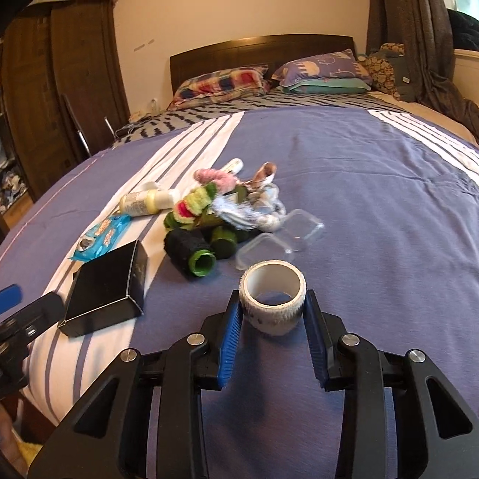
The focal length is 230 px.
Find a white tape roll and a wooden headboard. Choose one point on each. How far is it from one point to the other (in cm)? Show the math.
White tape roll: at (268, 276), depth ≈ 12.7 cm
Wooden headboard: at (272, 50), depth ≈ 127.3 cm
Difference in the image plane ≈ 148.6 cm
Depth difference = 127.3 - 12.7 = 114.6 cm
Distance = sqrt(difference in the image plane^2 + depth difference^2) = sqrt(148.6^2 + 114.6^2) = 187.7 cm
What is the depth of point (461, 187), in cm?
25.0
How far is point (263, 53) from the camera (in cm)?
128.9
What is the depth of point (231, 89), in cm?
118.9
